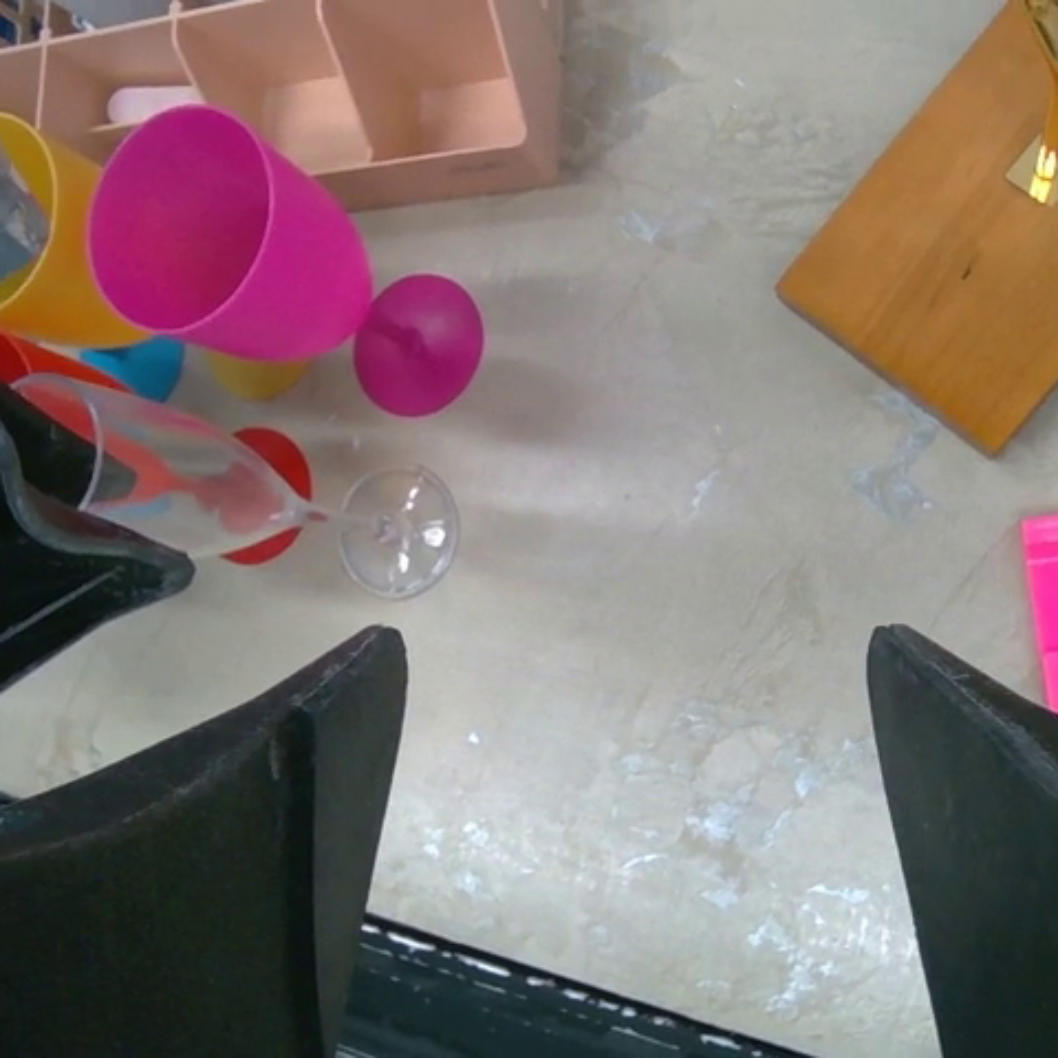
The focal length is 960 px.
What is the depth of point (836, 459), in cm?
42.7
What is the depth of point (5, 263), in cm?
17.0
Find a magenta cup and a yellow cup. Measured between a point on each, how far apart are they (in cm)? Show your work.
Magenta cup: pixel (197, 241), depth ≈ 38.7 cm
Yellow cup: pixel (40, 303), depth ≈ 36.7 cm
Offset across the image ≈ 6.0 cm
Depth offset = 38.7 - 36.7 = 2.0 cm
Total distance = √(offset across the image² + depth offset²) = √(6.0² + 2.0²) = 6.3 cm
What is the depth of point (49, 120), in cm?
47.4
